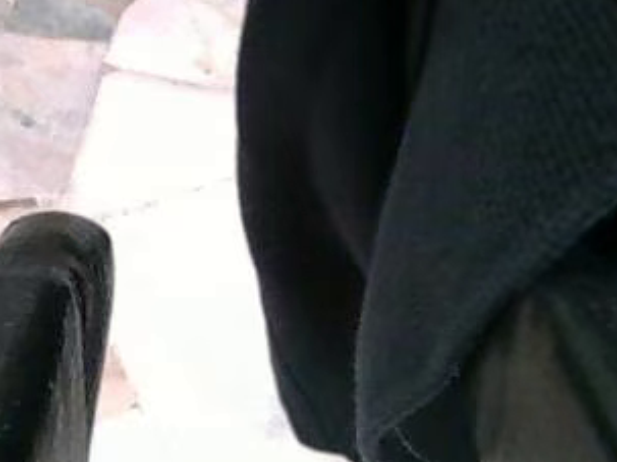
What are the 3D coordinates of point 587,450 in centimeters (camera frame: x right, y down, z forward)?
(2.2, 1.7, 6.8)

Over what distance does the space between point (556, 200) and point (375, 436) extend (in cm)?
4.7

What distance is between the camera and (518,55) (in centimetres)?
7.2

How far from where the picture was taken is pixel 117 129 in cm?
95.7

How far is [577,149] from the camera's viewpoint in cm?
6.8

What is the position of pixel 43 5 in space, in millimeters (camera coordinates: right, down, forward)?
(-354, -303, 1062)

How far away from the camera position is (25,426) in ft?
0.20

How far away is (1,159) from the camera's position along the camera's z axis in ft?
3.13

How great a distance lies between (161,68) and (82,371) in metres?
0.95

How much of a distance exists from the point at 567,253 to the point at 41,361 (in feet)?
0.15

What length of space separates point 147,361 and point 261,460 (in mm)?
153

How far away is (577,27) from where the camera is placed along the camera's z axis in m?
0.07

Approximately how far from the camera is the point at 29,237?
0.273ft

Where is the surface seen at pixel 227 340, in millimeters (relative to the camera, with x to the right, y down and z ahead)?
(-83, 110, 831)

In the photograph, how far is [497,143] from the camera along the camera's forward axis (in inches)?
2.98

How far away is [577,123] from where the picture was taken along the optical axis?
0.220 ft
